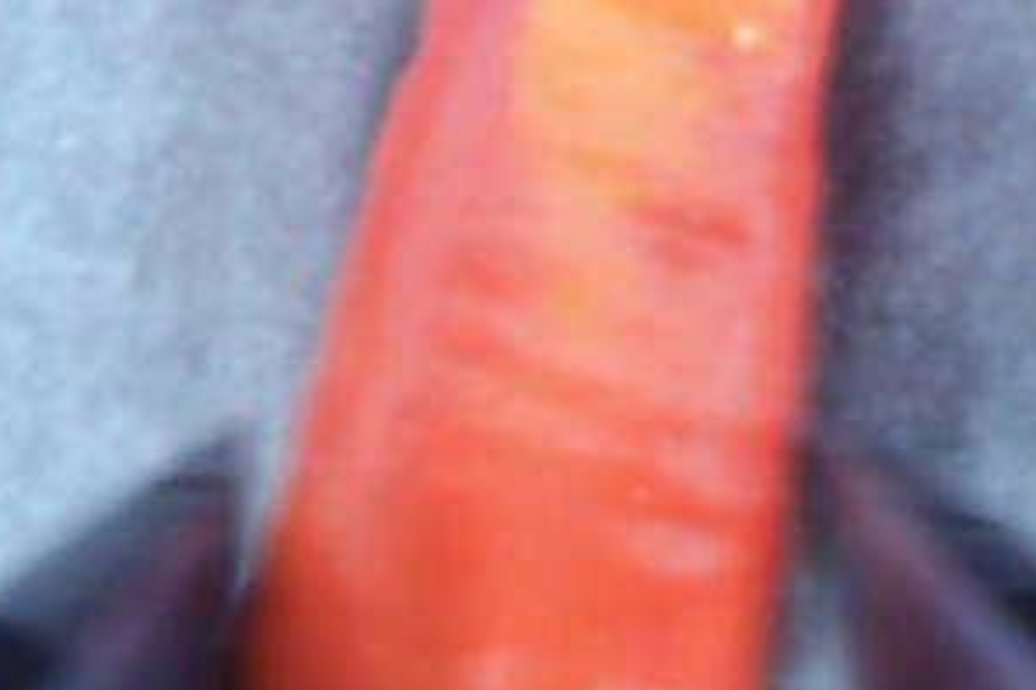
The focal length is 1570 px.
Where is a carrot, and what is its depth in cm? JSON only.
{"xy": [526, 551], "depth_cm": 10.6}
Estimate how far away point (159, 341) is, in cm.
15.1
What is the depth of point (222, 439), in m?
0.15
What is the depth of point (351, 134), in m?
0.15
